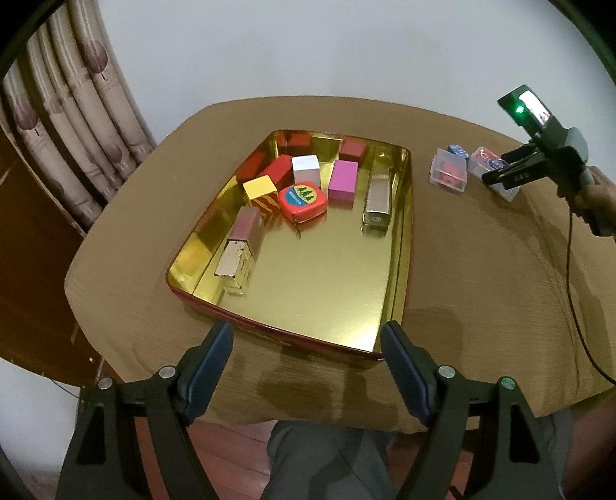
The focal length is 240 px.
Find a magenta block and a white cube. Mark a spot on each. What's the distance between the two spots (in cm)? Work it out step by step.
Magenta block: pixel (343, 181), depth ≈ 24.2 cm
White cube: pixel (307, 169), depth ≈ 23.6 cm
Difference across the image ≈ 4.0 cm
Depth difference = 24.2 − 23.6 = 0.6 cm
Total distance = √(difference across the image² + depth difference²) = √(4.0² + 0.6²) = 4.0 cm
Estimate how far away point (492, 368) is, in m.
0.148
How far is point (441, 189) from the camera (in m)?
0.262
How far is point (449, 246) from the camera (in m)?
0.214
